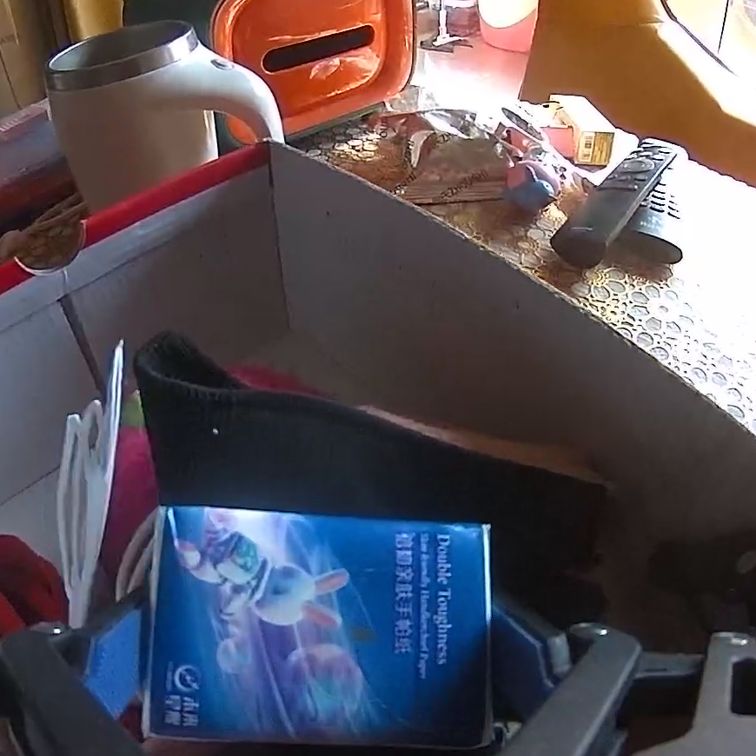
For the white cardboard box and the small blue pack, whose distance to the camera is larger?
The white cardboard box

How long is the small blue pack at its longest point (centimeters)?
About 6.9 cm

